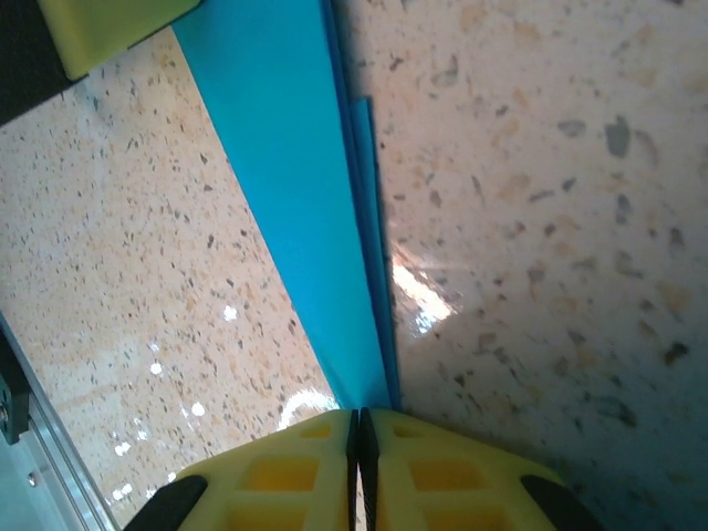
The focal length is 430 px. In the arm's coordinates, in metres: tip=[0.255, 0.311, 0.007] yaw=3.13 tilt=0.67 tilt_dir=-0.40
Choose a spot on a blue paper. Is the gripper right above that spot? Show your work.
Blue paper: pixel (259, 60)
Where the gripper would land: (367, 426)
Offset right in the image ≈ -0.025 m
Offset up in the image ≈ 0.078 m
Image right, in the arm's axes = (cos(yaw), sin(yaw)) = (cos(3.13), sin(3.13)) = (-1.000, 0.012)
Image up, in the arm's axes = (-sin(yaw), cos(yaw)) = (-0.012, -1.000)
Move = offset right * image right + offset up * image up = -0.025 * (-1.000, 0.012) + 0.078 * (-0.012, -1.000) = (0.024, -0.078) m
Target = tip + move = (0.255, 0.311) + (0.024, -0.078) = (0.279, 0.233) m
Distance to move = sqrt(0.024^2 + (-0.078)^2) = 0.082 m
Lined up (within 0.02 m)? 0.082 >= 0.02, so no
